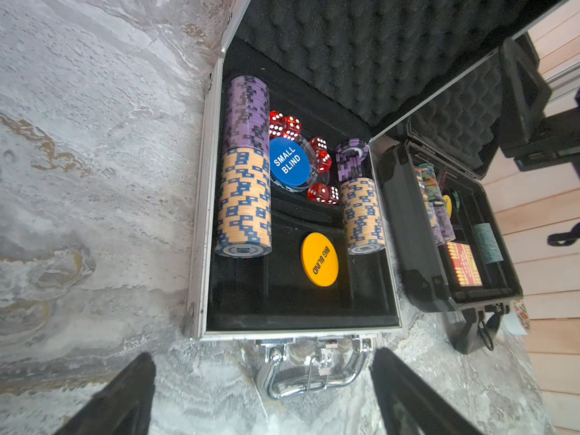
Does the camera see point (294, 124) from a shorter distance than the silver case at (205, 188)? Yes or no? No
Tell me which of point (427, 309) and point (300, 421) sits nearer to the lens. Point (300, 421).
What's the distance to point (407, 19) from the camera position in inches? Close to 8.6 inches.
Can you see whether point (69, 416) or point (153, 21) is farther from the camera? It's point (153, 21).
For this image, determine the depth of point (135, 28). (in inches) I'd estimate 7.7 inches.
